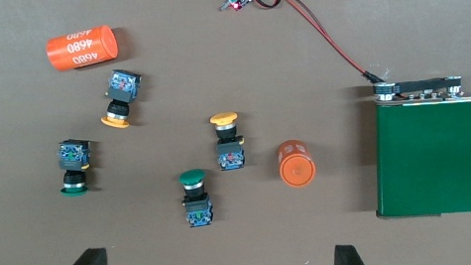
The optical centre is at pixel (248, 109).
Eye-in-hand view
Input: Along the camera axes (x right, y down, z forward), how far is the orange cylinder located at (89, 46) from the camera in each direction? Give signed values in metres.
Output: (-0.208, -0.083, 0.503)
